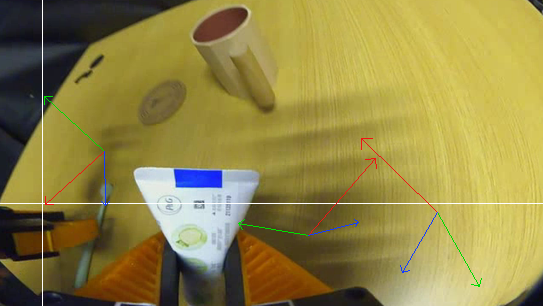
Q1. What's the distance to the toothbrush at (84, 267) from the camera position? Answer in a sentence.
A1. The estimated depth of the toothbrush at (84, 267) from the camera is 9.8 inches.

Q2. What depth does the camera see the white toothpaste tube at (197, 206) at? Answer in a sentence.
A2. Looking through the camera, the white toothpaste tube at (197, 206) is about 4.2 inches away.

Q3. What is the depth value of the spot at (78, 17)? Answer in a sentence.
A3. The photo places the spot at (78, 17) at a depth of 20.2 inches.

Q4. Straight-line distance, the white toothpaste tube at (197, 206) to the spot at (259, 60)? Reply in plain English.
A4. Straight-line distance, the white toothpaste tube at (197, 206) to the spot at (259, 60): 8.8 inches.

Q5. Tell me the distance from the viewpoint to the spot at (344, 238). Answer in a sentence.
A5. Seen from the camera, the spot at (344, 238) lies at a depth of 8.1 inches.

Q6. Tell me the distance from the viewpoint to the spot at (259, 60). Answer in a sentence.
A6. Relative to the camera, the spot at (259, 60) sits at a depth of 11.1 inches.

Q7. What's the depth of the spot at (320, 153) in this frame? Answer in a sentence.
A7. The photo places the spot at (320, 153) at a depth of 10.0 inches.

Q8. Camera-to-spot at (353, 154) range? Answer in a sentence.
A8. Seen from the camera, the spot at (353, 154) lies at a depth of 9.5 inches.

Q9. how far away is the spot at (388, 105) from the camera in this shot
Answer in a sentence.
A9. In this image, the depth of the spot at (388, 105) is roughly 9.9 inches.

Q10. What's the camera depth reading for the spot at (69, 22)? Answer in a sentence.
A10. From the viewpoint of this photo, the spot at (69, 22) is 20.6 inches away.

